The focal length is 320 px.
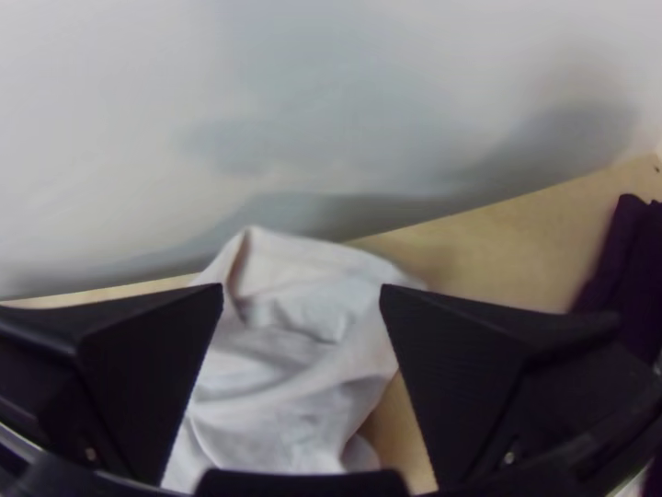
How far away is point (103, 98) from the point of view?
13.6 cm

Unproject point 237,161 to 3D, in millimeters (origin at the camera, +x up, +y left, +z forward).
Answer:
(60, 65, 209)

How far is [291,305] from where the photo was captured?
21.4 cm

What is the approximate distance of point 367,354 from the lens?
18.5 cm

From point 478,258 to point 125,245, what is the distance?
1.011ft

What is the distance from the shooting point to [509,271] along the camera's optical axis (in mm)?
197

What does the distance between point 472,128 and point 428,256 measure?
110 millimetres

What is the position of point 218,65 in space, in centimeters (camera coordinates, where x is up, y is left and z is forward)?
(9.9, 6.0, 14.3)

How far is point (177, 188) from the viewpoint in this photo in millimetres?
217

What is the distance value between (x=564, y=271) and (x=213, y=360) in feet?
0.83

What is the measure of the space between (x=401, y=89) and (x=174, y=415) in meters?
0.20

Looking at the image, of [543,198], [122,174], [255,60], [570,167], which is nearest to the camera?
[255,60]

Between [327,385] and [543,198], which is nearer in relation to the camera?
[327,385]

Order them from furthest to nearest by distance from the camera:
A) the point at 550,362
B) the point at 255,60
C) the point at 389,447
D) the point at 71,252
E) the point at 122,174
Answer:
the point at 71,252 > the point at 122,174 > the point at 389,447 > the point at 255,60 > the point at 550,362

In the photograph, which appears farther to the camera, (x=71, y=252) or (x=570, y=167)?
(x=570, y=167)

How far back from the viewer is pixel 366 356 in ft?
0.60

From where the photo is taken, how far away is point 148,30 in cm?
11.1

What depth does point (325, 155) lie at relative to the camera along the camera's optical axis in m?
0.22

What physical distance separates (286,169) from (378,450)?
0.20m

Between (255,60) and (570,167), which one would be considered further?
(570,167)

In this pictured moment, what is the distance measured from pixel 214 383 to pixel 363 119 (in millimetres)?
201

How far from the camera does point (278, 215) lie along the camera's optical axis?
0.27 m

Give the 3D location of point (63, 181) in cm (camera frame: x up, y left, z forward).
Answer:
(4.6, 20.9, 17.8)
